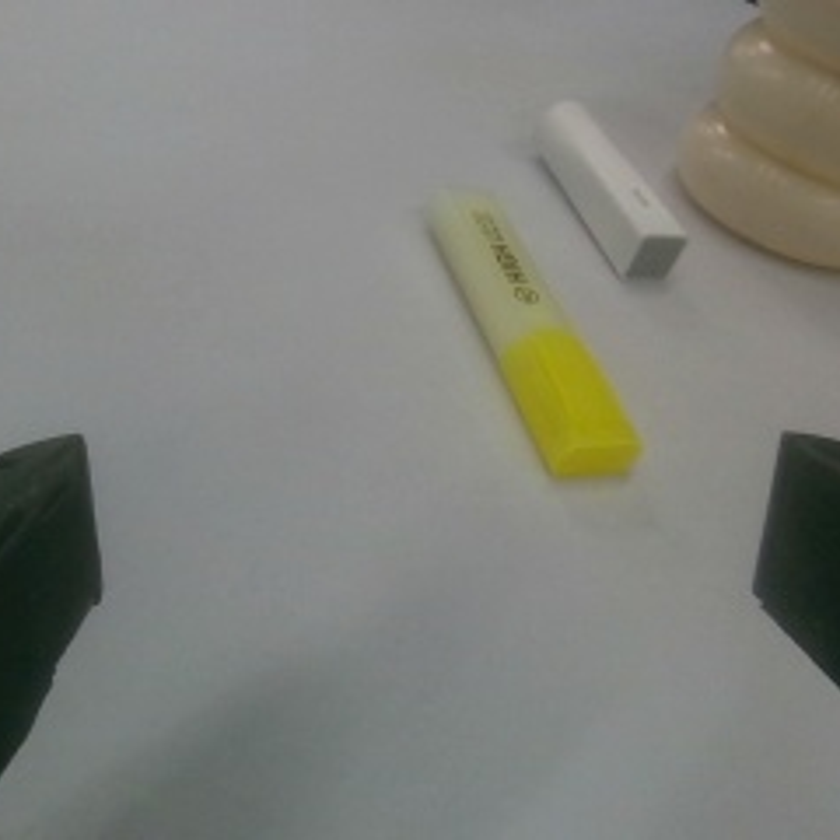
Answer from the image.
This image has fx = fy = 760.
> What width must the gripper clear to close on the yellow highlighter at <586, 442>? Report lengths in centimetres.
The yellow highlighter at <586, 442>: about 2.2cm.
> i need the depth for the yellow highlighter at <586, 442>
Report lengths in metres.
Roughly 0.187m.
